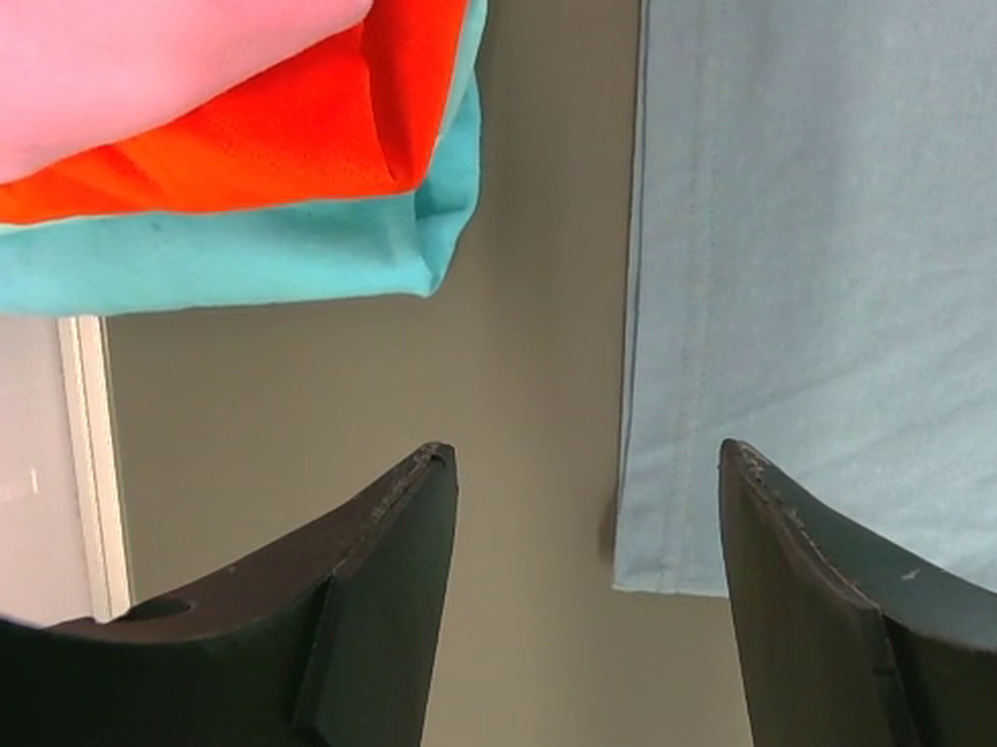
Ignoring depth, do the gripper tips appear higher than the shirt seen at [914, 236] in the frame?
No.
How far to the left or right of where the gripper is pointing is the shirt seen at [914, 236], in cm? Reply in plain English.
The left/right displacement of the shirt seen at [914, 236] relative to the tool tip is 10.1 cm to the right.
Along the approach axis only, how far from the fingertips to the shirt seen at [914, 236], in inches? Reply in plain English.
For the fingertips to be even with the shirt seen at [914, 236], the arm must advance 4.1 in.
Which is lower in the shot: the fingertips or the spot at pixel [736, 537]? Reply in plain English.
In the shot, the spot at pixel [736, 537] appears lower than the fingertips.
